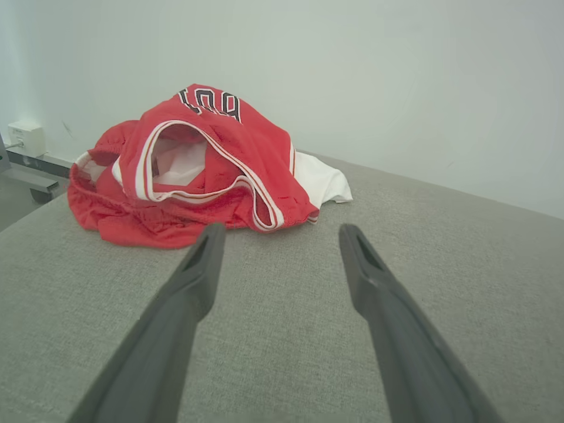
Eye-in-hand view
farther one between the spot at pixel x=331, y=238 and the spot at pixel x=217, y=396 ... The spot at pixel x=331, y=238
farther from lens, the spot at pixel x=210, y=123 or the spot at pixel x=134, y=153 ... The spot at pixel x=210, y=123
the spot at pixel x=63, y=316-the spot at pixel x=430, y=101 closer to camera ... The spot at pixel x=63, y=316
est. distance the spot at pixel x=210, y=123 to the spot at pixel x=560, y=33 ... 71.5 centimetres
